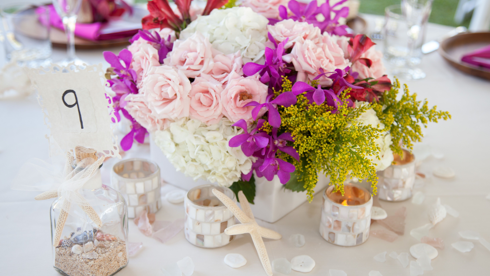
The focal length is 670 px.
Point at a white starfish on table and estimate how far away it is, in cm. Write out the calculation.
Position in the image: (249, 226)
Endpoints: (215, 189), (271, 275)
Size in the image = √((271 - 215)² + (275 - 189)²) = 103 px
Actual size ≈ 10.5 cm
Depth = focal length · actual size / size in the image = 670 · 10.5 / 103 = 68.3 cm
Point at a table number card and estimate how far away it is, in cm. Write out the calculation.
Position in the image: (76, 107)
Endpoints: (48, 67), (119, 157)
Size in the image = √((119 - 48)² + (157 - 67)²) = 115 px
Actual size ≈ 10.7 cm
Depth = focal length · actual size / size in the image = 670 · 10.7 / 115 = 62.3 cm
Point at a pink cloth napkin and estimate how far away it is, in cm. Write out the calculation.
Position in the image: (93, 27)
Endpoints: (39, 18), (135, 33)
Size in the image = √((135 - 39)² + (33 - 18)²) = 97 px
Actual size ≈ 15.8 cm
Depth = focal length · actual size / size in the image = 670 · 15.8 / 97 = 109.1 cm
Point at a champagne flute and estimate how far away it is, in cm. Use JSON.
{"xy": [417, 12], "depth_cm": 105.9}
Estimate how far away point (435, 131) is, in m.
0.96
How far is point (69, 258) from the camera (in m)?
0.65
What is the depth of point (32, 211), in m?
0.74
